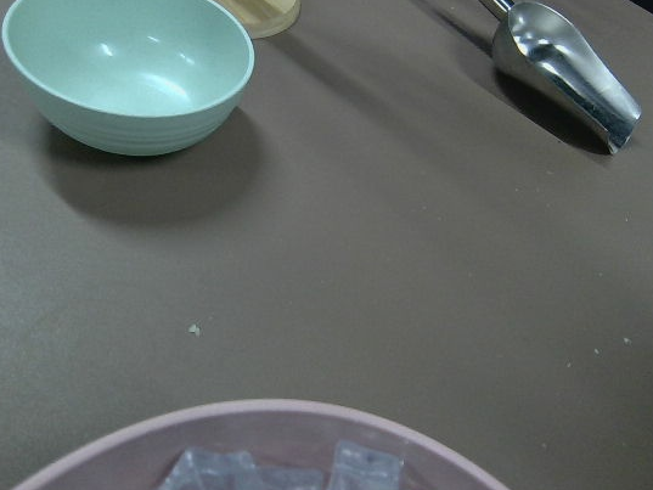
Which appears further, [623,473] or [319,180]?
[319,180]

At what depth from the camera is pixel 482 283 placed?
34.3cm

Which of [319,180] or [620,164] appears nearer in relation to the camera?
[319,180]

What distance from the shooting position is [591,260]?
0.384 m

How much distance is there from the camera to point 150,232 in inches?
11.77

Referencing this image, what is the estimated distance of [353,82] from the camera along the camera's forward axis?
436 mm

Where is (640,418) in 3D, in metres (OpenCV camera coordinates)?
(0.171, 0.095, 0.315)

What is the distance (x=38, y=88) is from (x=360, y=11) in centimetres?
32.6

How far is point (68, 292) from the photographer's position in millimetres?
265

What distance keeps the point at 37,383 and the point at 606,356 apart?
0.303 meters

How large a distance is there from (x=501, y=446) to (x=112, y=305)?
201 mm

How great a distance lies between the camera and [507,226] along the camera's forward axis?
381 millimetres

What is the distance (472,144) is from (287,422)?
31.8cm

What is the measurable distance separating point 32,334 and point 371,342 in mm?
163

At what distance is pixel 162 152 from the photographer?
0.310 meters

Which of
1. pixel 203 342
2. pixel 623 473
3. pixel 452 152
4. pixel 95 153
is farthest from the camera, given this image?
pixel 452 152

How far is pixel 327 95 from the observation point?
41.6 cm

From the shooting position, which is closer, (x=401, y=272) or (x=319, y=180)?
(x=401, y=272)

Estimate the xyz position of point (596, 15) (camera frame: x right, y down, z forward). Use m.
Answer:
(0.307, -0.262, 0.644)

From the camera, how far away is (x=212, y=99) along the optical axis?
346mm

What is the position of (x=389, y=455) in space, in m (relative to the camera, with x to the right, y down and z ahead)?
(0.019, 0.062, 0.168)

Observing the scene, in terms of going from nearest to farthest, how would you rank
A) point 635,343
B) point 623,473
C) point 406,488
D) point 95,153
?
point 406,488, point 623,473, point 95,153, point 635,343

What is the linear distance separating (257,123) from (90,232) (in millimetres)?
139
